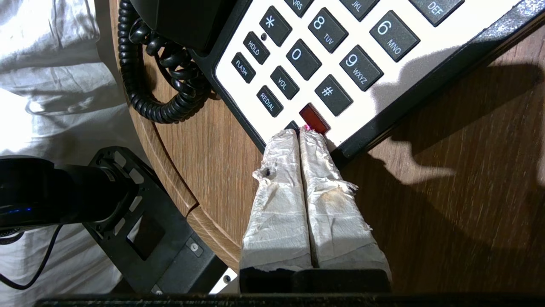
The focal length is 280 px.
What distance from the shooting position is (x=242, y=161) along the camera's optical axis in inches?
7.64

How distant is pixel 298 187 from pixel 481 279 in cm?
11.5

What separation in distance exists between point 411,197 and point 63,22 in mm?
408

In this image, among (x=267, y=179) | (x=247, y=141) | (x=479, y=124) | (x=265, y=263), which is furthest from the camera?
(x=247, y=141)

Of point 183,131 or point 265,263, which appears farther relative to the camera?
point 183,131

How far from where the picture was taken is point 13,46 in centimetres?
31.8

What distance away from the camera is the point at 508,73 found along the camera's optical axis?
113mm

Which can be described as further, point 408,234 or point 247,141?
point 247,141

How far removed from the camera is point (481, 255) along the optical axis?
0.131m

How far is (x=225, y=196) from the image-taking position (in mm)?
208

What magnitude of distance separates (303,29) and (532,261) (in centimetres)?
14.5

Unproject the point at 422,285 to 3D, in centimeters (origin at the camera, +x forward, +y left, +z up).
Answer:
(14.7, -8.1, -7.1)

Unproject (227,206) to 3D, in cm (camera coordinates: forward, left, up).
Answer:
(20.8, 3.5, -3.9)

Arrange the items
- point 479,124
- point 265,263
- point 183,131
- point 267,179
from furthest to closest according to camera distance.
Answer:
point 183,131 → point 479,124 → point 267,179 → point 265,263

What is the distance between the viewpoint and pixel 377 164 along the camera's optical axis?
0.149 metres

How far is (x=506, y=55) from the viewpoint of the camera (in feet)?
0.371

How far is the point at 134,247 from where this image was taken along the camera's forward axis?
442mm

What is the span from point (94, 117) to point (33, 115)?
0.081 m

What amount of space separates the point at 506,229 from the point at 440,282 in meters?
0.042

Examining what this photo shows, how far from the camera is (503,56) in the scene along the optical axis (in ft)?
0.373

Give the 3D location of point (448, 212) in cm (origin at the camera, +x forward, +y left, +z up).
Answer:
(13.5, -8.7, -2.8)

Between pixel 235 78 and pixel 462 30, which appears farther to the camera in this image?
pixel 235 78

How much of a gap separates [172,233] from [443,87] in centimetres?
42.2
